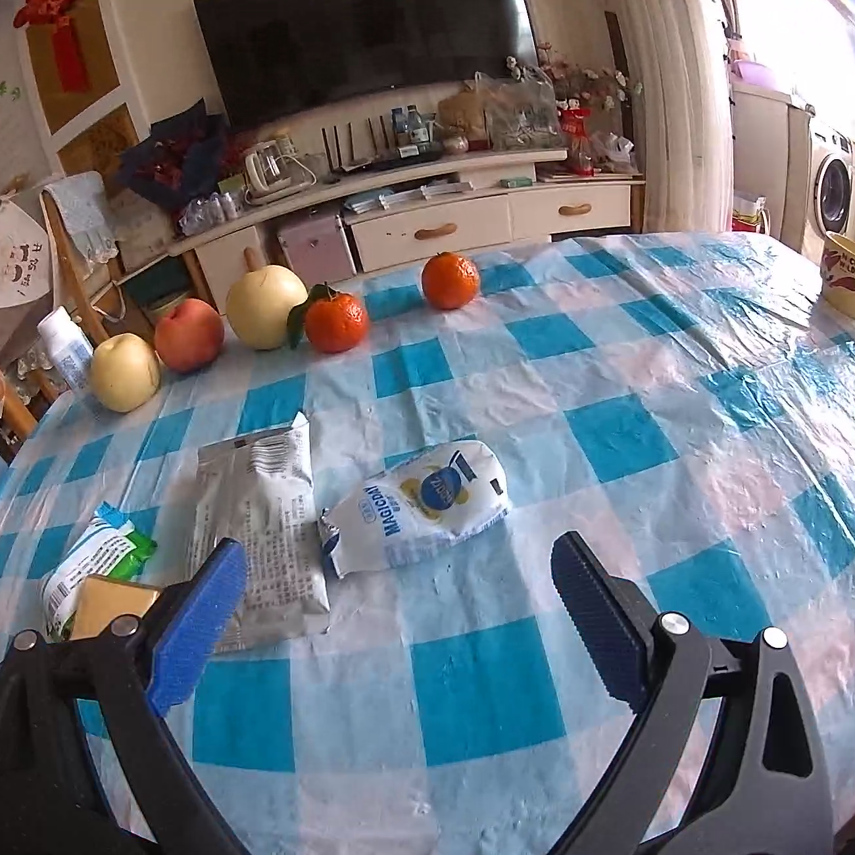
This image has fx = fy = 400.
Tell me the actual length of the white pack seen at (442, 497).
Roughly 9.3cm.

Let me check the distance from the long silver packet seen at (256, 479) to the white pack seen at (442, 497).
Roughly 10.2cm.

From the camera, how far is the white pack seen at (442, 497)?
Roughly 18.8cm.

